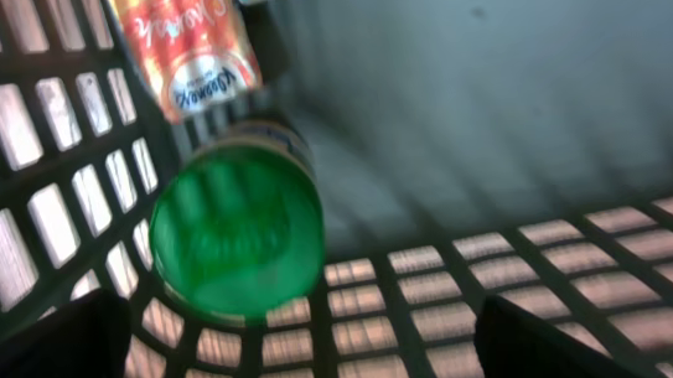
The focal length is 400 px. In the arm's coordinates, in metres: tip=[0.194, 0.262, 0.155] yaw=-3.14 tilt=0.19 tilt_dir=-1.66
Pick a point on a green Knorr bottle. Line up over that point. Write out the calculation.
Green Knorr bottle: pixel (238, 232)
Going straight down, the gripper lands at: (294, 225)
Offset right in the picture ≈ -0.020 m
Offset up in the picture ≈ -0.002 m
Picture right, in the arm's axes = (cos(yaw), sin(yaw)) = (cos(-3.14), sin(-3.14)) = (-1.000, -0.002)
Picture up, in the arm's axes = (-sin(yaw), cos(yaw)) = (0.002, -1.000)
Move = offset right * picture right + offset up * picture up = -0.020 * (-1.000, -0.002) + (-0.002) * (0.002, -1.000) = (0.020, 0.002) m
Goal = tip + move = (0.194, 0.262) + (0.020, 0.002) = (0.214, 0.264) m
Length of the move = sqrt(0.020^2 + 0.002^2) = 0.02010 m
Lined up before the move (within 0.02 m)? 0.02010 >= 0.02, so no
